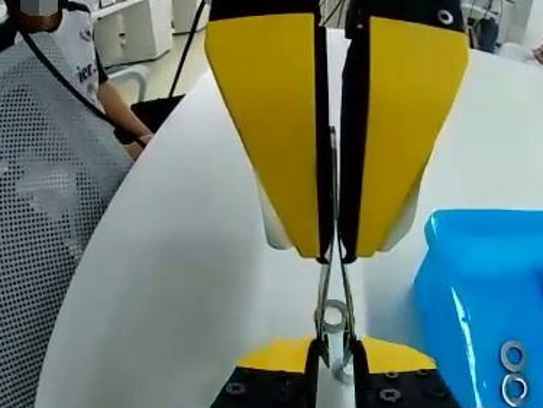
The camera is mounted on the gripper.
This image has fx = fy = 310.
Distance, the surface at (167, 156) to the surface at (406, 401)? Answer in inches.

Just about 10.2 inches.

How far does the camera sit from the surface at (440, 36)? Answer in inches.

Around 1.8 inches.

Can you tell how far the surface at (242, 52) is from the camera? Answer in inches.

2.0 inches.

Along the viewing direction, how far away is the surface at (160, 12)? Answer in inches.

Somewhere near 105.4 inches.

